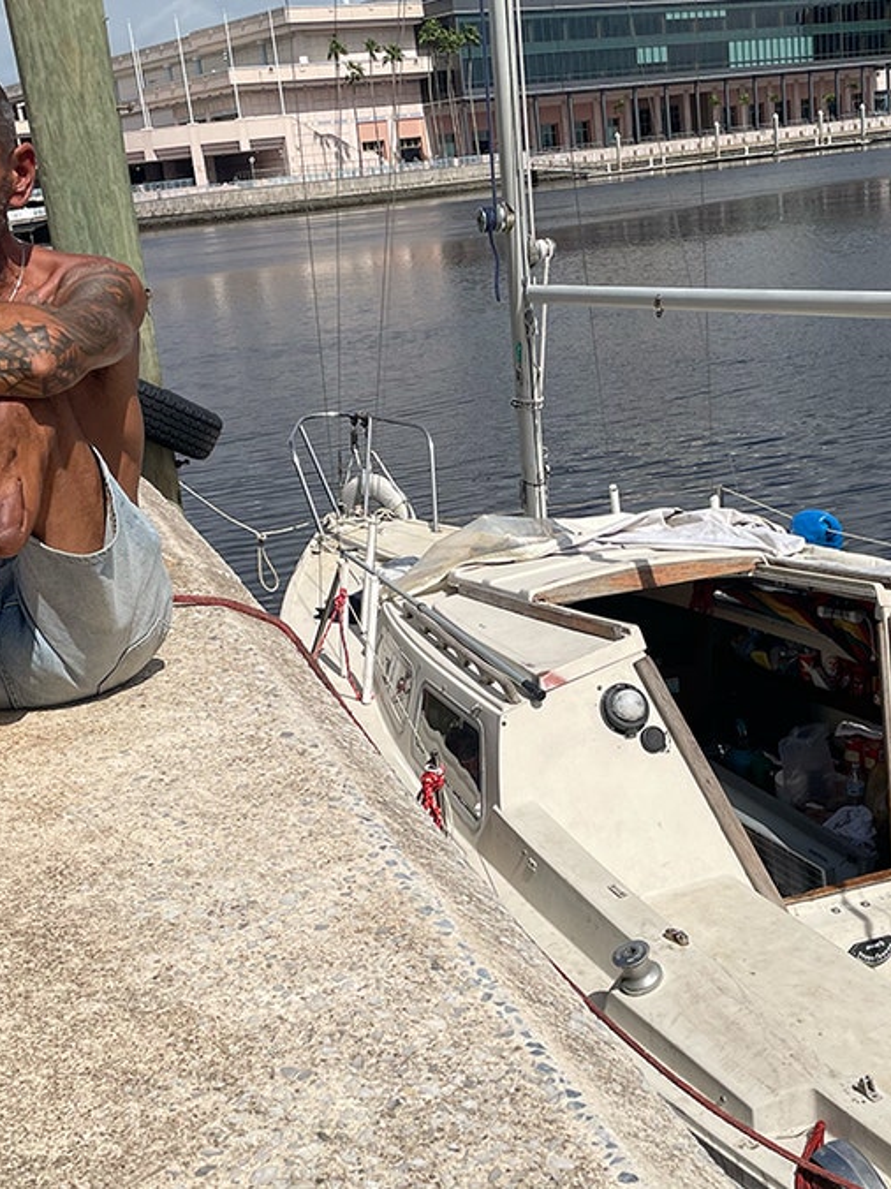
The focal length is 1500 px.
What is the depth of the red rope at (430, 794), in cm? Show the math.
Endpoints: (433, 757), (433, 824)
Physical span ≈ 28.0 cm
Span in the image = 824 - 757 = 67 px
Depth = focal length × physical span / span in the image = 1500 × 28.0 / 67 = 626.9 cm
